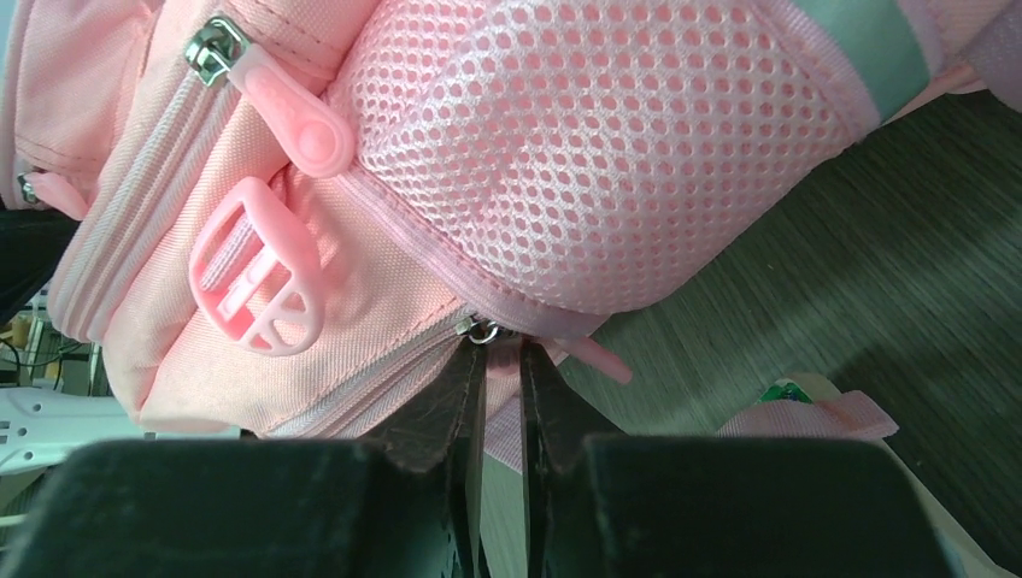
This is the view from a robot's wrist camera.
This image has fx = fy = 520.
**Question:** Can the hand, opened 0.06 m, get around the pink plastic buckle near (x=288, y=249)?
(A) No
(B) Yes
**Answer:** B

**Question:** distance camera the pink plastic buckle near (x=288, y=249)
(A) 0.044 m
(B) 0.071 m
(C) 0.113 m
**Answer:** C

